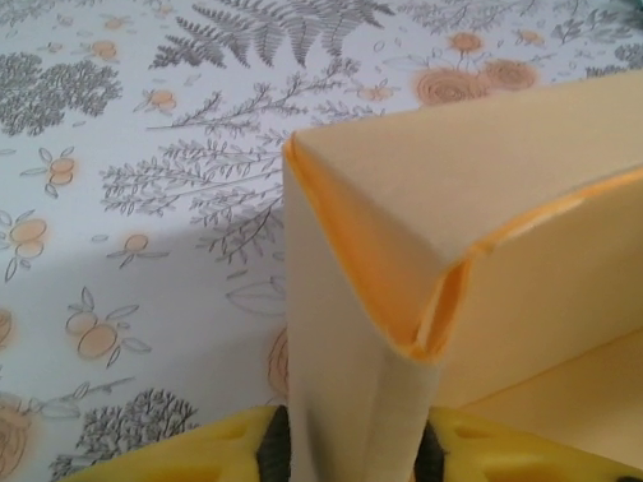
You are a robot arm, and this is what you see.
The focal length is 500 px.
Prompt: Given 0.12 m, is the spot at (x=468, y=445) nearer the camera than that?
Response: Yep.

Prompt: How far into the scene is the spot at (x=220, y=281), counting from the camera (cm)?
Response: The depth is 18.7 cm.

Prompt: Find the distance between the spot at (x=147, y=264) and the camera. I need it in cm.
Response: 19.1 cm.

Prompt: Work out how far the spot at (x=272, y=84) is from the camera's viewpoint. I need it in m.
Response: That's 0.266 m.

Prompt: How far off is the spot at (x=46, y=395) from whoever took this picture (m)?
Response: 0.158 m, roughly.

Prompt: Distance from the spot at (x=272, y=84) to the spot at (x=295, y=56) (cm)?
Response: Roughly 3.0 cm.

